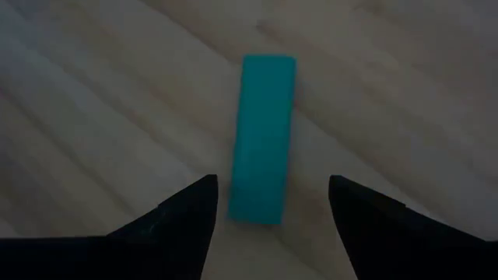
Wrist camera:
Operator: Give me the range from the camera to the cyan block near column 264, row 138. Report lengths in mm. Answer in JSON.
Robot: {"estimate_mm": 118}
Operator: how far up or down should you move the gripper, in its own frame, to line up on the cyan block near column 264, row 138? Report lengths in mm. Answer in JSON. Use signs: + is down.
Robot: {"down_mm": -15}
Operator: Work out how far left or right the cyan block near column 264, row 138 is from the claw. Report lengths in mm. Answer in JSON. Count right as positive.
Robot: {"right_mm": -5}
